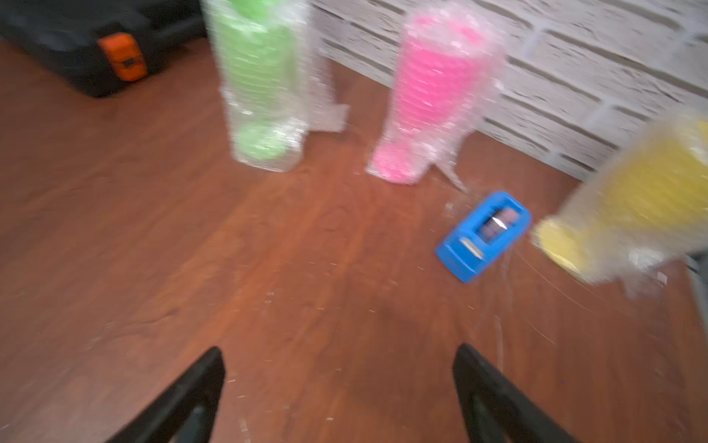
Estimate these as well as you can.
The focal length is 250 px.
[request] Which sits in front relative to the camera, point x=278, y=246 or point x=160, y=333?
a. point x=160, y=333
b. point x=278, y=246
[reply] a
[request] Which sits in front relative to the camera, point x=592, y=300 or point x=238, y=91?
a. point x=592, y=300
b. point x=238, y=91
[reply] b
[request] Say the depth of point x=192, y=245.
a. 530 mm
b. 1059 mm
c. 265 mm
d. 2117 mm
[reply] c
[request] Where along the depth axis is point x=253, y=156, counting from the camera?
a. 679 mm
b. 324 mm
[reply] b
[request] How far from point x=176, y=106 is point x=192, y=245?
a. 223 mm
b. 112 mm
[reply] a
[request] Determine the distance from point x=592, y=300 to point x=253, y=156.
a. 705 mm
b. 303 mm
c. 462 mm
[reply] c
